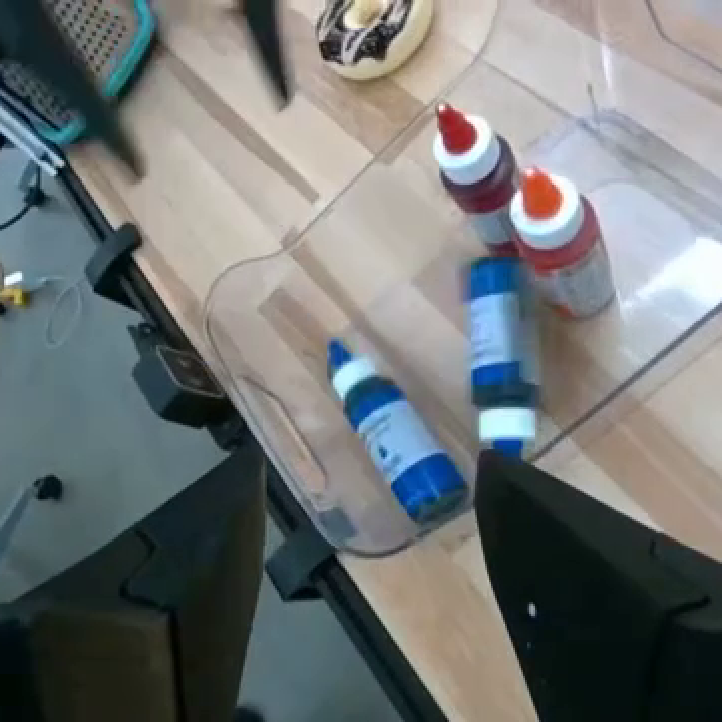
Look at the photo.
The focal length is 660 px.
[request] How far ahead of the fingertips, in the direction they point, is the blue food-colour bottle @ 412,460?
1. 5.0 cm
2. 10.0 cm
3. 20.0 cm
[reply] 3.
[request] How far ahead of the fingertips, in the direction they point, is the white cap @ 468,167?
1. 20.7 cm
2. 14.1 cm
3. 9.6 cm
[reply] 1.
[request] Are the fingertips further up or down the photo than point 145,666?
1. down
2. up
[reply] 2.
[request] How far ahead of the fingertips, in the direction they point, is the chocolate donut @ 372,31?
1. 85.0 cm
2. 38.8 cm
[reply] 2.
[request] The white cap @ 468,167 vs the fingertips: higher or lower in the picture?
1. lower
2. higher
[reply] 2.
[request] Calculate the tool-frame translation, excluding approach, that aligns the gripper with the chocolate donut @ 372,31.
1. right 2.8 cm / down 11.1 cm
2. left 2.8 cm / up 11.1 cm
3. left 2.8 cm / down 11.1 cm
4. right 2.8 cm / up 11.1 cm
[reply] 4.
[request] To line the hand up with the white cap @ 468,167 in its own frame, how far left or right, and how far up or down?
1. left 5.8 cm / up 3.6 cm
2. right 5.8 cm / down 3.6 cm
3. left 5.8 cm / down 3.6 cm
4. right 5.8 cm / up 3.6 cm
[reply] 4.
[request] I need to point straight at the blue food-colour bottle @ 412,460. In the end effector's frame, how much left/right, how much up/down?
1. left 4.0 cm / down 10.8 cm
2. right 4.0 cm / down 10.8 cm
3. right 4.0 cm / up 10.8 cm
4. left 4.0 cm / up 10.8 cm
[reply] 2.
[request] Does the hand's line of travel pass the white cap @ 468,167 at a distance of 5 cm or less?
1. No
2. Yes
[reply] 1.
